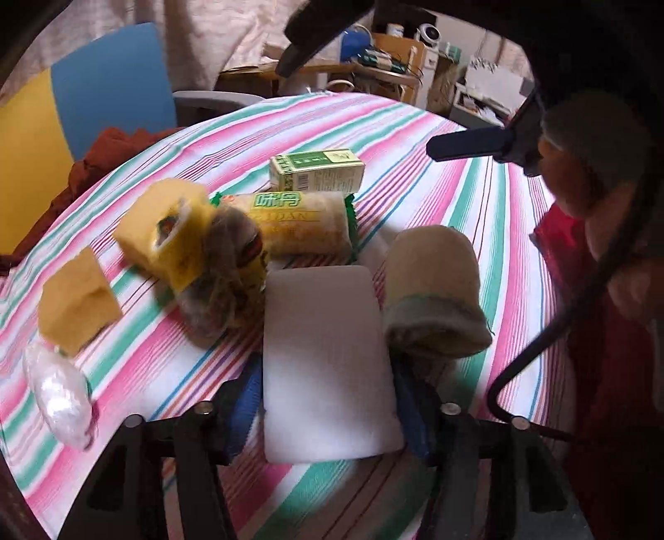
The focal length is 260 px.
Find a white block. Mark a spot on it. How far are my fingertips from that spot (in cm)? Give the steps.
Where the fingertips would meet: pixel (325, 357), depth ≈ 13.1 cm
White block: pixel (328, 365), depth ≈ 11.3 cm
Ahead = object depth − fingertip depth = 11.3 − 13.1 = -1.8 cm
Right of the fingertips ≈ 0.1 cm
Down from the fingertips ≈ -0.1 cm
Distance = √(ahead² + right² + down²) = √((-1.8)² + 0.1² + (-0.1)²) = 1.8 cm
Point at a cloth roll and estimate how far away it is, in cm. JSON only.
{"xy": [432, 291], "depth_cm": 10.8}
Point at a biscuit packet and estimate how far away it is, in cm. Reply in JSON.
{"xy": [298, 224], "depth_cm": 16.2}
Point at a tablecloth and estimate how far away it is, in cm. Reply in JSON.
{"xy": [415, 137], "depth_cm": 31.7}
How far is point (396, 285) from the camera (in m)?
0.123
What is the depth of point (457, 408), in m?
0.075
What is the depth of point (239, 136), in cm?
27.0
